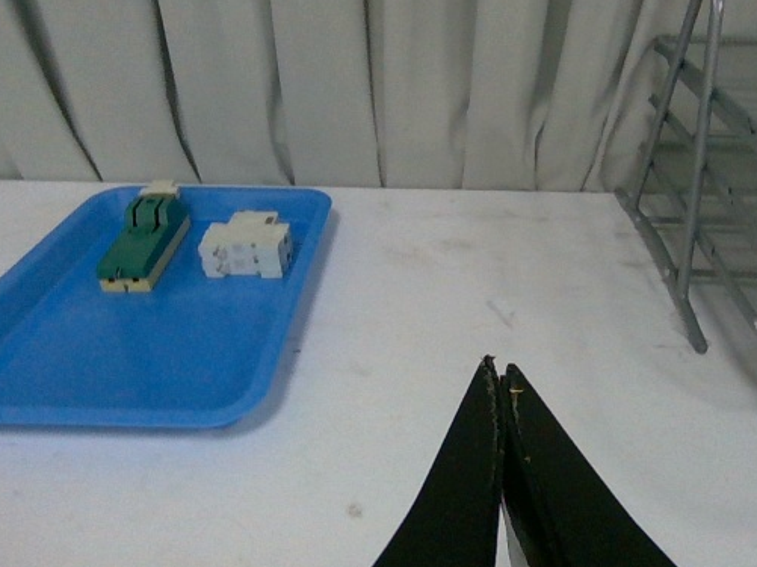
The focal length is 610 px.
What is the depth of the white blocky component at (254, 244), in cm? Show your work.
Physical size: about 8.1 cm
Edge pixels: (200, 244), (290, 244)
Size in the image = 290 - 200 = 90 px
Distance = focal length * physical size / size in the image = 610 * 8.1 / 90 = 54.9 cm
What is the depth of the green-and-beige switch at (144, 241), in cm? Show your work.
Physical size: about 5.4 cm
Edge pixels: (121, 229), (172, 256)
Size in the image = sqrt((172 - 121)^2 + (256 - 229)^2) = 58 px
Distance = focal length * physical size / size in the image = 610 * 5.4 / 58 = 56.8 cm
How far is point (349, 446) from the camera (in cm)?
40.8
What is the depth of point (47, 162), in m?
0.686
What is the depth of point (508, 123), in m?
0.655
